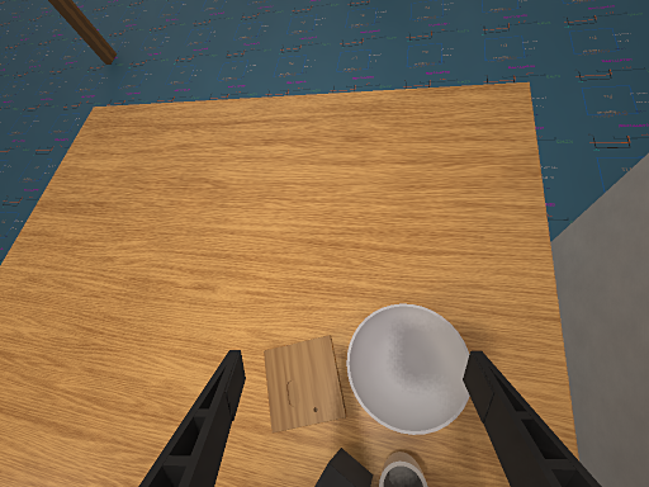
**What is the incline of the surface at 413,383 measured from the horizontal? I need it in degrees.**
0°.

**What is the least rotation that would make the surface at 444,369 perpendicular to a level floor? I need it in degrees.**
57°.

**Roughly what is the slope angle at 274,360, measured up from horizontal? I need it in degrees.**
0°.

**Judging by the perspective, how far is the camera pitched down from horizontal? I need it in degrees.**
63°.

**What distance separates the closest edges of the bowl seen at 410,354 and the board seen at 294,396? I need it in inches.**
1.0 inches.

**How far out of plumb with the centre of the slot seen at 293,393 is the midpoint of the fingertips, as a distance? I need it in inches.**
4.2 inches.

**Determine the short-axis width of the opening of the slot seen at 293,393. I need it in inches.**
0.5 inches.

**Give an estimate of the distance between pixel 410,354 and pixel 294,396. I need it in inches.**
5.9 inches.

